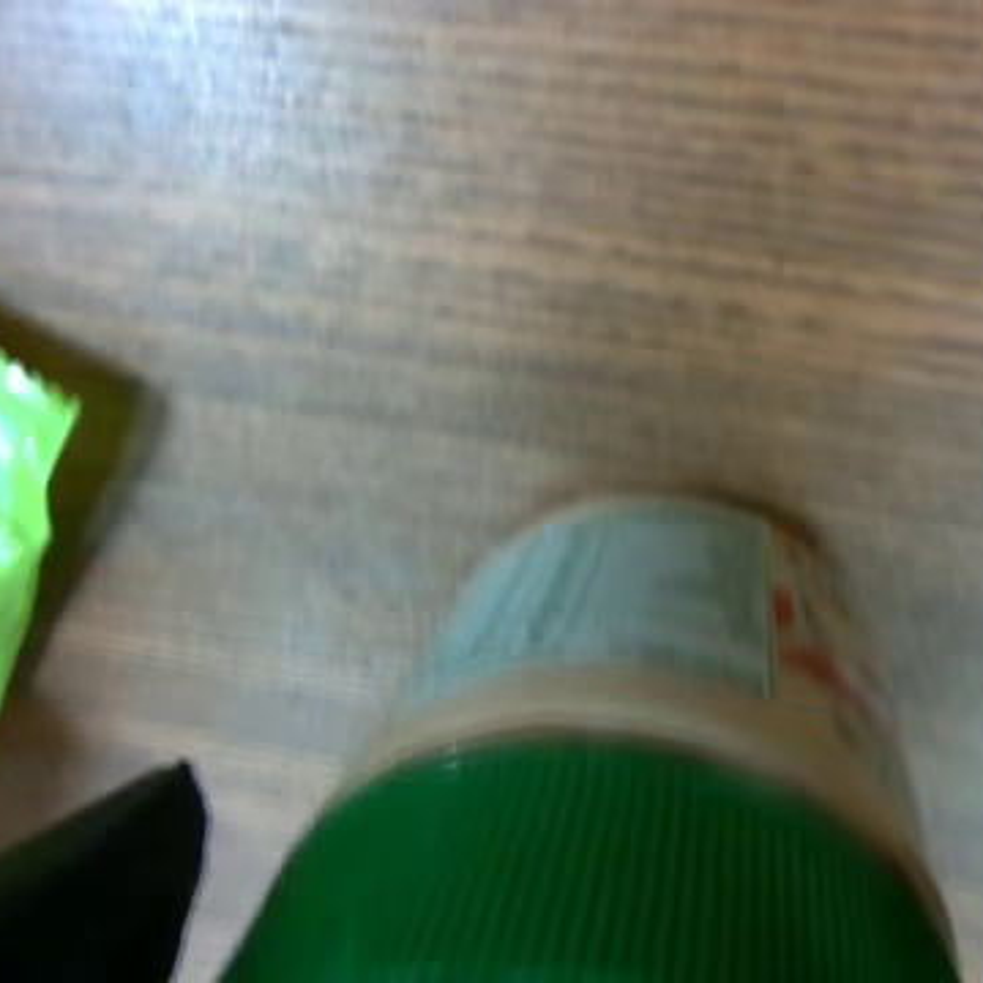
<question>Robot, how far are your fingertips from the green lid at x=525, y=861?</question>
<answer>3.4 cm</answer>
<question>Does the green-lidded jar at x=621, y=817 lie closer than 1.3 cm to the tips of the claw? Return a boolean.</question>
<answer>false</answer>
